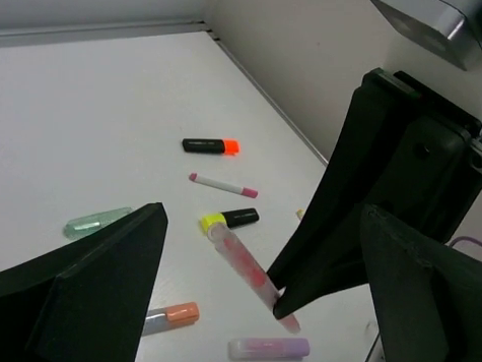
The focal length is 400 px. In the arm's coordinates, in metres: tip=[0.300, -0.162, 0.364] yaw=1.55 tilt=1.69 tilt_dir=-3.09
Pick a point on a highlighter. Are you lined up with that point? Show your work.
Highlighter: pixel (237, 259)
Spot straight below the gripper: (233, 241)
Offset right in the image ≈ 0.007 m
Offset up in the image ≈ 0.000 m
Image right, in the arm's axes = (cos(yaw), sin(yaw)) = (cos(1.55), sin(1.55)) = (0.021, 1.000)
Image up, in the arm's axes = (-sin(yaw), cos(yaw)) = (-1.000, 0.021)
Move = offset right · image right + offset up · image up = 0.007 · (0.021, 1.000) + 0.000 · (-1.000, 0.021) = (0.000, 0.007) m
New position = tip + move = (0.300, -0.162) + (0.000, 0.007) = (0.300, -0.155) m
Distance to move = √(0.000² + 0.007²) = 0.007 m
Lined up (within 0.02 m)? 0.007 < 0.02, so yes
